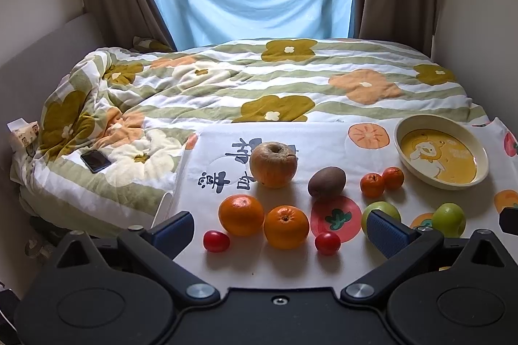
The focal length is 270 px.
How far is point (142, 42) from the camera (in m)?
1.546
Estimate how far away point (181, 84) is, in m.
1.108
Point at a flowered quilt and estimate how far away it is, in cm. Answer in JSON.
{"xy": [249, 82], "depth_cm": 111.9}
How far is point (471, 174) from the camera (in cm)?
40.9
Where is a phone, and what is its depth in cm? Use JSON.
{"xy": [95, 161], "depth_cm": 78.0}
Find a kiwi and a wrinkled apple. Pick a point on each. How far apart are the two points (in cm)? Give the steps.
Kiwi: pixel (327, 182), depth ≈ 39.2 cm
Wrinkled apple: pixel (273, 164), depth ≈ 39.4 cm
Gap across the image ≈ 8.2 cm
Depth gap = 39.4 - 39.2 = 0.2 cm
Total distance = √(gap across the image² + depth gap²) = √(8.2² + 0.2²) = 8.2 cm
